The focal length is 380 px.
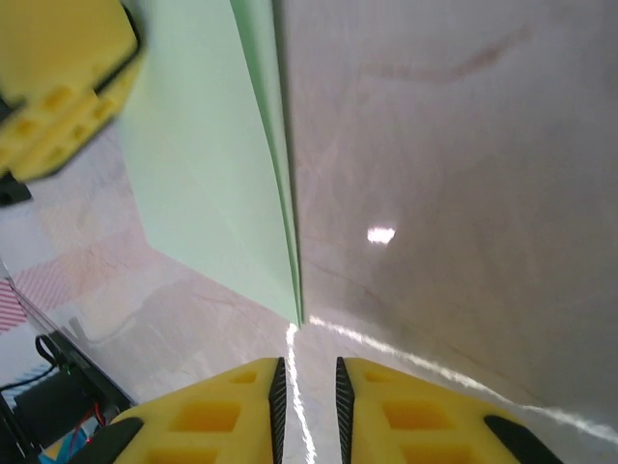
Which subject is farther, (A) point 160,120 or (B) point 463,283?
(A) point 160,120

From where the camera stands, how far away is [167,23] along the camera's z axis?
0.341ft

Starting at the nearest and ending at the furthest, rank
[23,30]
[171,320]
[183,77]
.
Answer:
[23,30]
[183,77]
[171,320]

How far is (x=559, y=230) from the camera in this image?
6.1 centimetres

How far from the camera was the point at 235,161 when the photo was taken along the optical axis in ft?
0.36

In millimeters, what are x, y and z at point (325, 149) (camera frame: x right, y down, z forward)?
(5, -19, 86)

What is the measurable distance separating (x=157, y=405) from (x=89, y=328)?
320mm

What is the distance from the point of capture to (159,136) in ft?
0.43

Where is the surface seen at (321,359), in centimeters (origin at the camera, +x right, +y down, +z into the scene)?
(0.5, 4.0, 12.0)

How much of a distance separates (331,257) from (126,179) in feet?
0.36

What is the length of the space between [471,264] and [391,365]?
4.0cm

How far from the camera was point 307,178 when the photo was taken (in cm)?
9.3

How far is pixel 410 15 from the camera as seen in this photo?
0.206ft

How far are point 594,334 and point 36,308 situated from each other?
623 millimetres

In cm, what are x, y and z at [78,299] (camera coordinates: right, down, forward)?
(-19.0, 5.5, 31.8)

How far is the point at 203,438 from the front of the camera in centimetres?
5.7

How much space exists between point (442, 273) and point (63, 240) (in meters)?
0.28

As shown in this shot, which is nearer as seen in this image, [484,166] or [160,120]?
[484,166]

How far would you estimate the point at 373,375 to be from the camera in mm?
79

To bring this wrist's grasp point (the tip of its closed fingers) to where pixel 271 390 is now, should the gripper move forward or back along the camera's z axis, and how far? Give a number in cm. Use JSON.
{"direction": "back", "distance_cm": 1.7}

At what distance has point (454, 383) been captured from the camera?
88 mm

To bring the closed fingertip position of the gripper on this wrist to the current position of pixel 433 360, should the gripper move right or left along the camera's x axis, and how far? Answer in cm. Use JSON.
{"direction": "right", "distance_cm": 2.9}

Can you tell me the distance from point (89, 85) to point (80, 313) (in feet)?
0.95

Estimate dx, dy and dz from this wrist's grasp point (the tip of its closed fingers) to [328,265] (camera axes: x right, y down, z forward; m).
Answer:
(0.005, -0.027, 0.008)

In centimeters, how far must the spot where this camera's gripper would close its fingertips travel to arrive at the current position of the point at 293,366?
4.3

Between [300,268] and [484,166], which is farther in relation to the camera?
[300,268]

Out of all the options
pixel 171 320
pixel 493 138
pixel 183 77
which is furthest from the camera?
pixel 171 320
